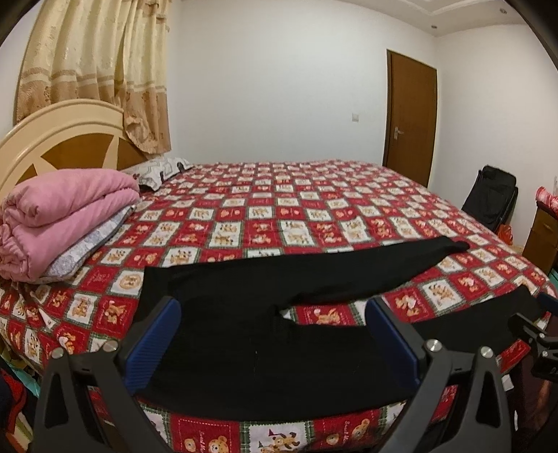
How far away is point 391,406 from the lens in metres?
0.20

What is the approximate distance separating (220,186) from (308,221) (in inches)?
19.23

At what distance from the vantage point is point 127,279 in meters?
0.39

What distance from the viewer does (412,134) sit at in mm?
2369

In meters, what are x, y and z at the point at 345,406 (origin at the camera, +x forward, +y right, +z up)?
(0.206, 0.090, -0.230)

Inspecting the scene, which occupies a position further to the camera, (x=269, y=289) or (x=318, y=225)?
(x=318, y=225)

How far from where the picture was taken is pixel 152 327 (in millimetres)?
80

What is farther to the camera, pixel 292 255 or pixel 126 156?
pixel 126 156

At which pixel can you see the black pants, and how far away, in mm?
[263,336], 298 mm

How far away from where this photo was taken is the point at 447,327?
0.28 metres

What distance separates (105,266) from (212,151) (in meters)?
2.14

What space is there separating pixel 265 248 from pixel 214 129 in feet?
6.98

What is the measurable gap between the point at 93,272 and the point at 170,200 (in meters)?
0.48

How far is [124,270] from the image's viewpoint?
1.347 ft

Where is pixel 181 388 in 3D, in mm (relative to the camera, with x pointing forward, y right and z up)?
(210, -125, -210)

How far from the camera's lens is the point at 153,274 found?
0.40 metres

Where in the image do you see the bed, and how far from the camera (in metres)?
(313,206), 0.813 metres

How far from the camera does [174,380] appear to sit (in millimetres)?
216

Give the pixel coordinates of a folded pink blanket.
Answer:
[60, 220]

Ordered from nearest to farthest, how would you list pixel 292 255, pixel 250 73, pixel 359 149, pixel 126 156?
pixel 292 255 < pixel 126 156 < pixel 250 73 < pixel 359 149
